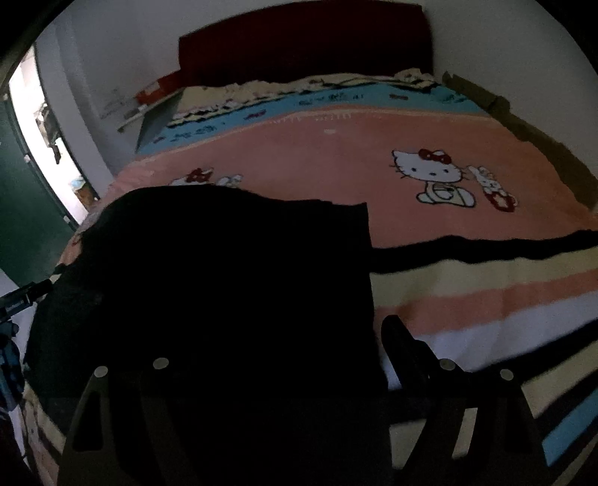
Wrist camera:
> the depth at the pink cartoon-cat blanket near x=336, y=150? (Unit: inches)
18.4
> the depth at the surface at x=397, y=193? (Unit: inches)
13.8
> the depth at the surface at x=482, y=126? (Unit: inches)
18.7
> the depth at the surface at x=314, y=110? (Unit: inches)
26.1
